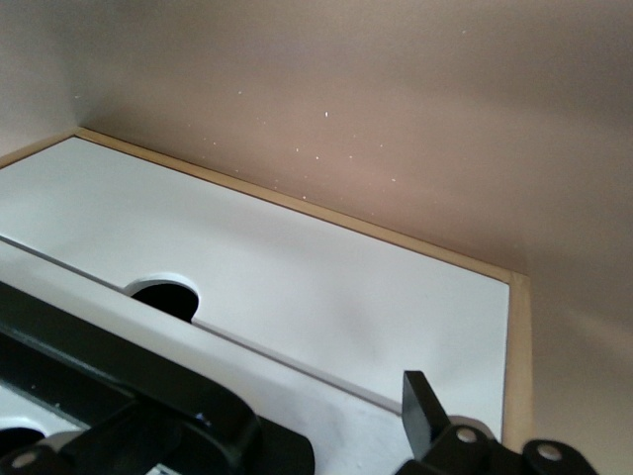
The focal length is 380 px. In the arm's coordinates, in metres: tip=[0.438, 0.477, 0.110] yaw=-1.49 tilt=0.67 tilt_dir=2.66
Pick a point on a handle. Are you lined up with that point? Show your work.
Handle: pixel (148, 395)
Spot straight below the gripper: (306, 354)
Offset right in the image ~ -0.032 m
Offset up in the image ~ 0.032 m (as if seen from straight overhead; perspective puts the point's pixel below the landing spot)
Image right, in the arm's axes = (cos(yaw), sin(yaw)) = (cos(-1.49), sin(-1.49)) = (0.081, -0.997)
Image up, in the arm's axes = (-sin(yaw), cos(yaw)) = (0.997, 0.081)
Move = offset right * image right + offset up * image up = -0.032 * (0.081, -0.997) + 0.032 * (0.997, 0.081) = (0.029, 0.034) m
Goal = tip + move = (0.438, 0.477) + (0.029, 0.034) = (0.467, 0.511) m
Distance to move = sqrt(0.029**2 + 0.034**2) = 0.045 m
Lined up (within 0.02 m)? 0.045 >= 0.02, so no
